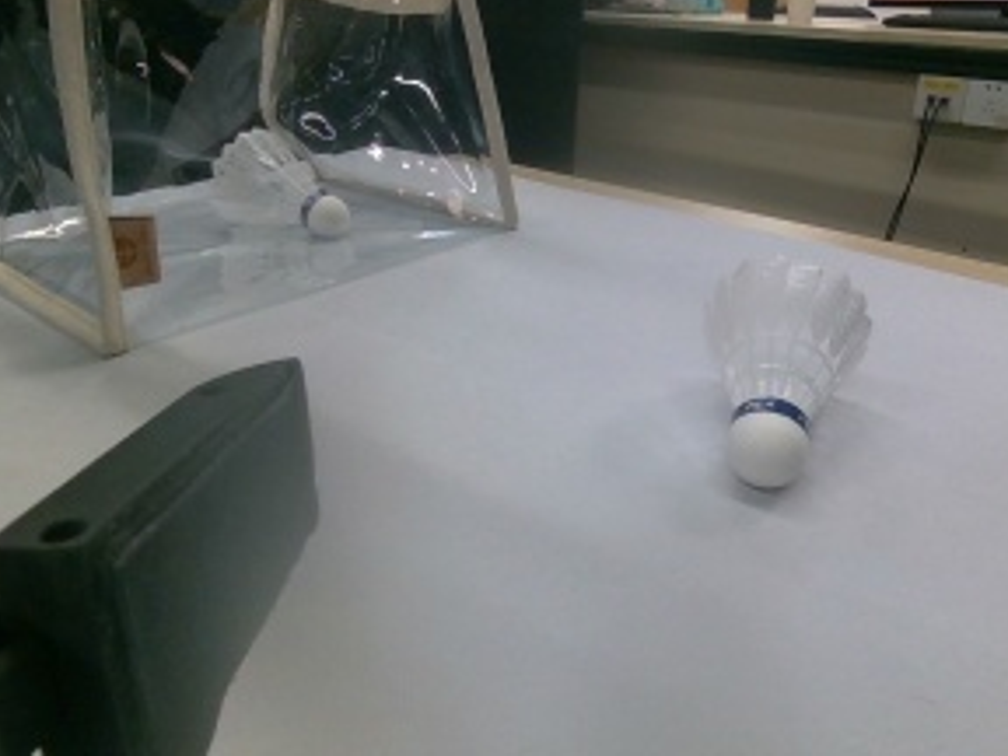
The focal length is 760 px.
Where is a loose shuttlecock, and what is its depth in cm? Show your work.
Position in the image: (778, 351)
Endpoints: (707, 335), (830, 396)
Apparent size = sqrt((830 - 707)**2 + (396 - 335)**2) = 137 px
Physical size ~ 5.0 cm
Depth = focal length * physical size / apparent size = 760 * 5.0 / 137 = 27.7 cm
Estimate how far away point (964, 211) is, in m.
1.280
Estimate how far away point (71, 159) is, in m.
0.293
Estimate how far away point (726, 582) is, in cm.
20.7
